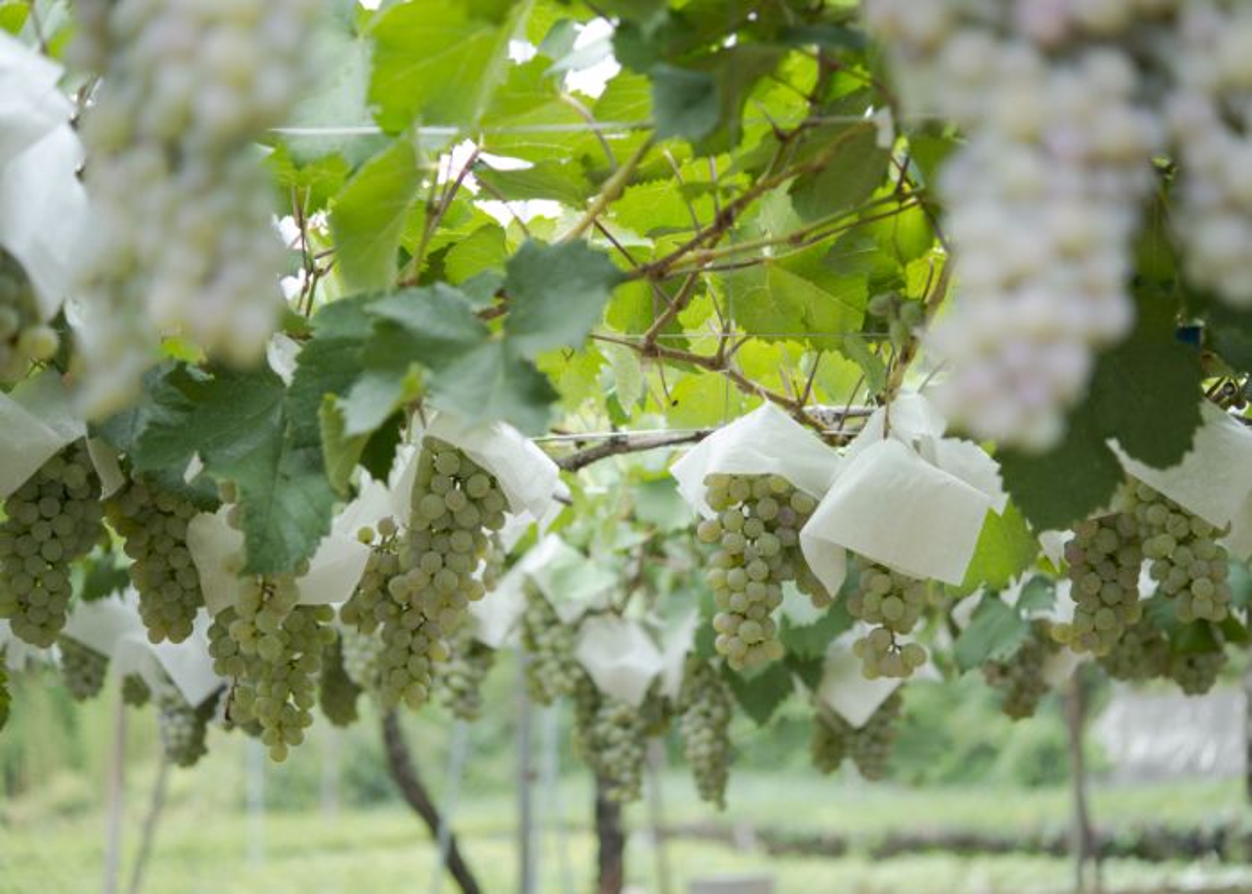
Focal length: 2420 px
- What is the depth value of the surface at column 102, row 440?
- 2.19 m
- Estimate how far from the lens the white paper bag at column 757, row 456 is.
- 2.23 m
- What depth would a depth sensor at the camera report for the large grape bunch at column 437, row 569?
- 2.20 m
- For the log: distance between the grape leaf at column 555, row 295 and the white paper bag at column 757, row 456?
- 0.49 m
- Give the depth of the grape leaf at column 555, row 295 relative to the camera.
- 1.78 m
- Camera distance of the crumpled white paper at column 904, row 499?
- 2.12 m
